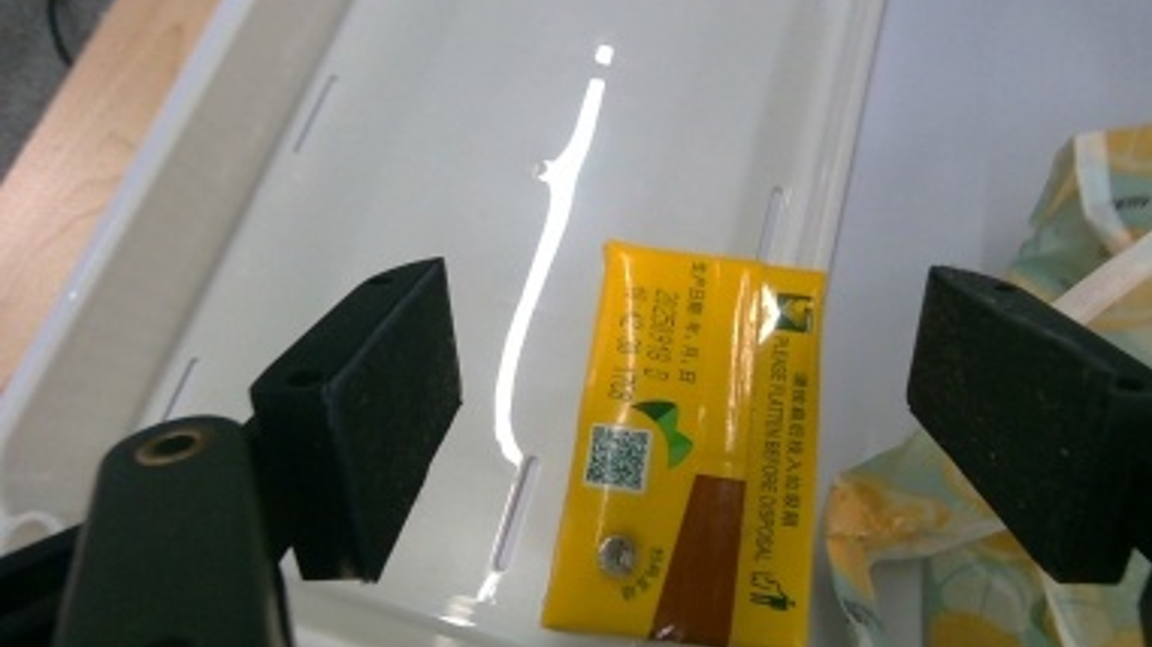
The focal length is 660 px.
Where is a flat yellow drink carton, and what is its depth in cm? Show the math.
Location: (687, 470)
Edge pixels: (672, 642), (722, 258)
Size in pixels = √((722 − 672)² + (642 − 258)²) = 387 px
True size ≈ 6.1 cm
Depth = focal length × true size / size in pixels = 660 × 6.1 / 387 = 10.4 cm
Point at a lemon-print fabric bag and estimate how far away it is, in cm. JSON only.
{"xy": [1150, 185], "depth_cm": 15.6}
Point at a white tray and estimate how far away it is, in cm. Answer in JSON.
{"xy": [455, 140], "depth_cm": 24.3}
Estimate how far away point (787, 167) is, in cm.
24.1
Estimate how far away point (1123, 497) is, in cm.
7.3
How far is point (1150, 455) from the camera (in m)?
0.071
